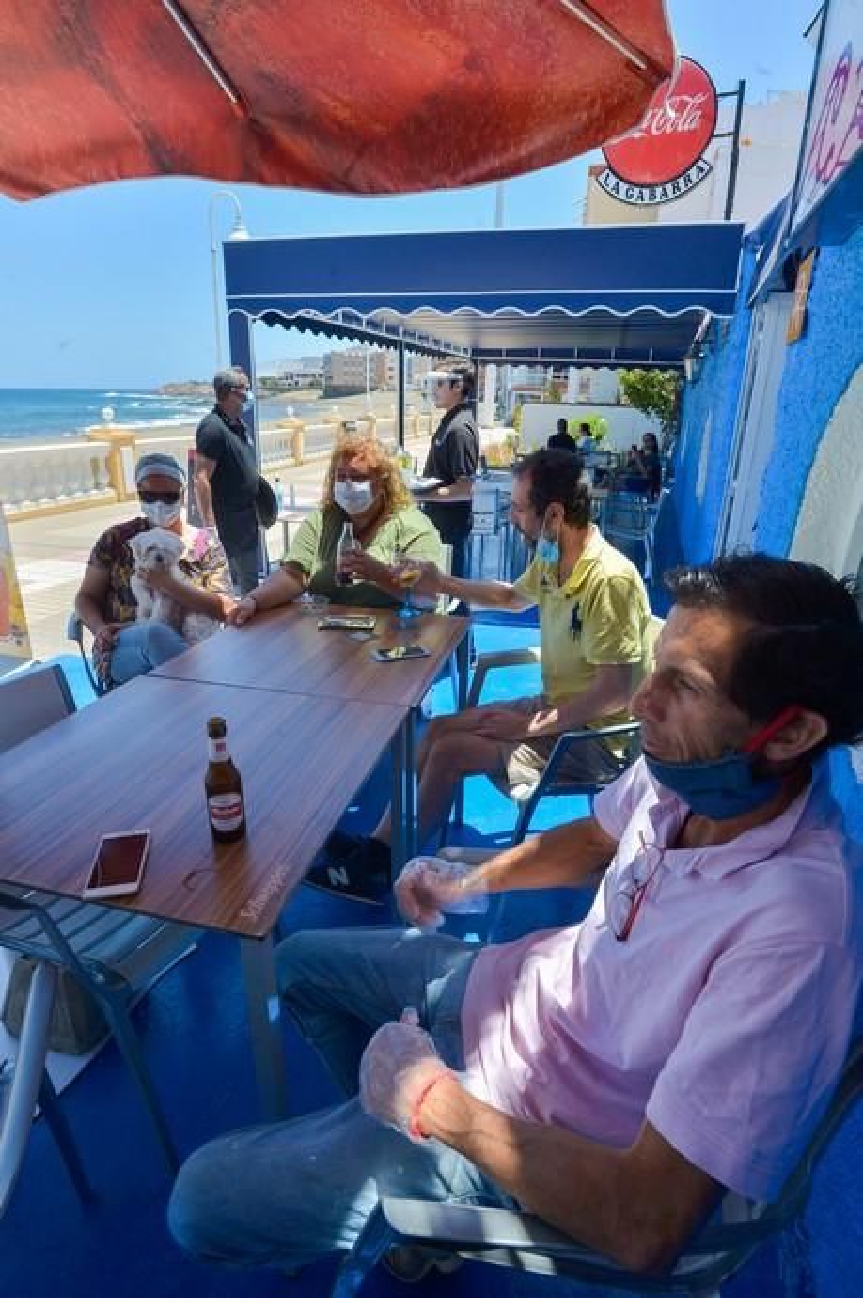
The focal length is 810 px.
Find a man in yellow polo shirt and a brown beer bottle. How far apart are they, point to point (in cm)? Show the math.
Man in yellow polo shirt: pixel (568, 664), depth ≈ 197.2 cm
Brown beer bottle: pixel (222, 787), depth ≈ 129.7 cm
Gap across the image ≈ 69.7 cm
Depth gap = 197.2 - 129.7 = 67.5 cm
Distance = √(gap across the image² + depth gap²) = √(69.7² + 67.5²) = 97.0 cm
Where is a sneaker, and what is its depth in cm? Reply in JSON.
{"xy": [352, 875], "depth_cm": 195.0}
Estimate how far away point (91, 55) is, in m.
1.46
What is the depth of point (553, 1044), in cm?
110.7
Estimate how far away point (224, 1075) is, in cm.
158.3
